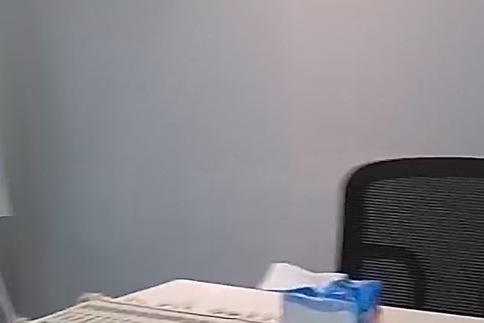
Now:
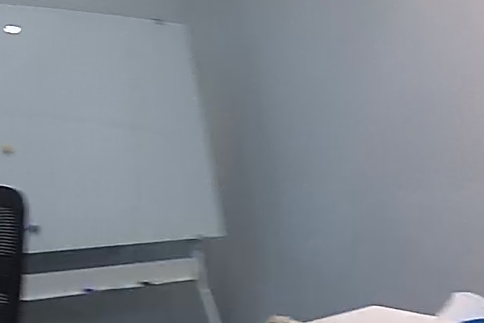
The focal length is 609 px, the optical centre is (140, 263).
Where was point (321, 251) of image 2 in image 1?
[110, 228]
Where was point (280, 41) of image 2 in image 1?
[73, 21]
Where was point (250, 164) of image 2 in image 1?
[36, 143]
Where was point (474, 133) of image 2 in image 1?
[268, 113]
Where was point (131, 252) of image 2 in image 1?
out of view
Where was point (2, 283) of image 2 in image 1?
out of view
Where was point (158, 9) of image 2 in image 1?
out of view
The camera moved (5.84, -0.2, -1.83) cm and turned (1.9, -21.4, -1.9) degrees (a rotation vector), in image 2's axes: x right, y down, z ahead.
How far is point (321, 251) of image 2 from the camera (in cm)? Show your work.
Same point in image 1: (110, 228)
Lens distortion: too large to triangulate
Estimated depth ≈ 207.8 cm
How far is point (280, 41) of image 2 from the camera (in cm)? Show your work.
Same point in image 1: (73, 21)
Lens distortion: too large to triangulate
Estimated depth ≈ 216.5 cm
